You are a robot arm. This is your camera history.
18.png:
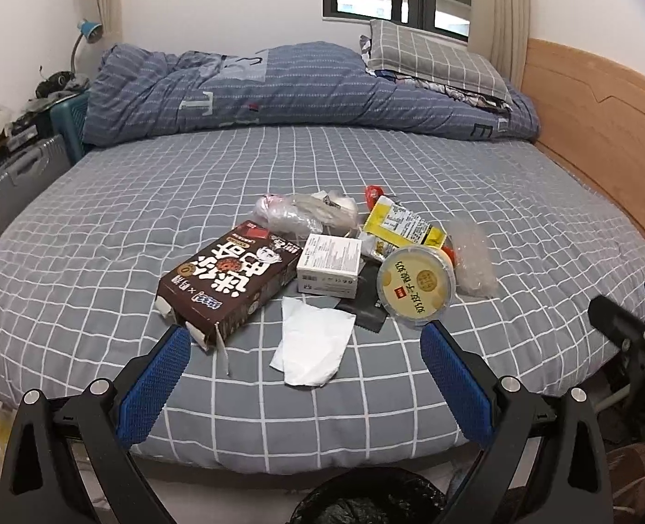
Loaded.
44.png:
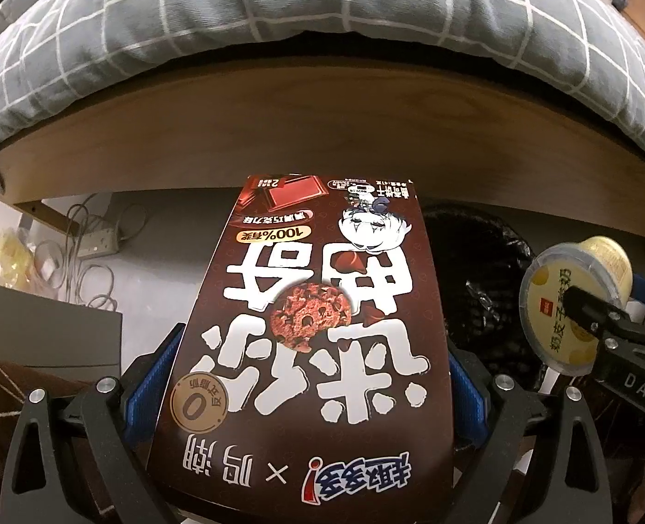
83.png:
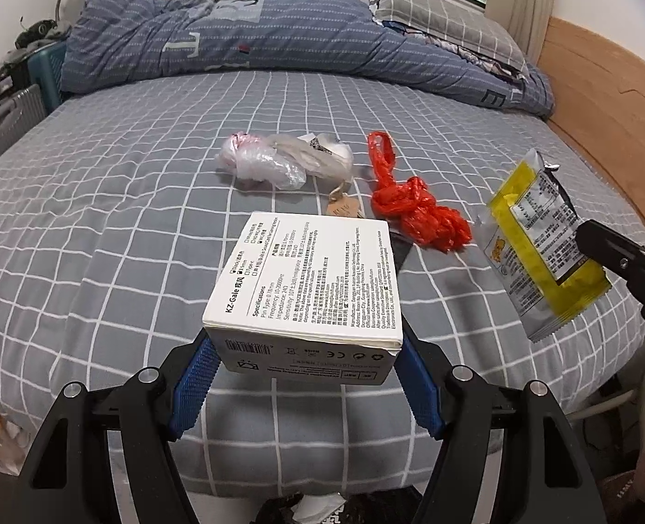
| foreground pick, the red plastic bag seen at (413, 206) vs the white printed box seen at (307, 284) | The white printed box. |
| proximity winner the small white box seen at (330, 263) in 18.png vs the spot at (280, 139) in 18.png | The small white box seen at (330, 263) in 18.png. |
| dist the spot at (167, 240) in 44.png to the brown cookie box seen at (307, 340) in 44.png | 0.620m. |
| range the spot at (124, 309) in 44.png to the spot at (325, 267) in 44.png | 0.661m. |
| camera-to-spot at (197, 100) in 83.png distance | 0.529m. |
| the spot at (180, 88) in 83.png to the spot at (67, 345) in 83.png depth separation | 0.447m. |
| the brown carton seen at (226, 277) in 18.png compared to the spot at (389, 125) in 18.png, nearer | The brown carton seen at (226, 277) in 18.png. |
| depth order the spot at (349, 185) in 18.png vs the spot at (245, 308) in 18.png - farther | The spot at (349, 185) in 18.png. |
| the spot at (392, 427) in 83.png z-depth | 0.170m. |
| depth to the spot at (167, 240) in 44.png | 0.590m. |
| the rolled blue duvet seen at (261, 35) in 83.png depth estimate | 0.616m. |
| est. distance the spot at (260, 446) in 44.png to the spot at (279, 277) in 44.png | 0.059m. |
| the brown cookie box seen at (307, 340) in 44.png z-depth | 0.087m. |
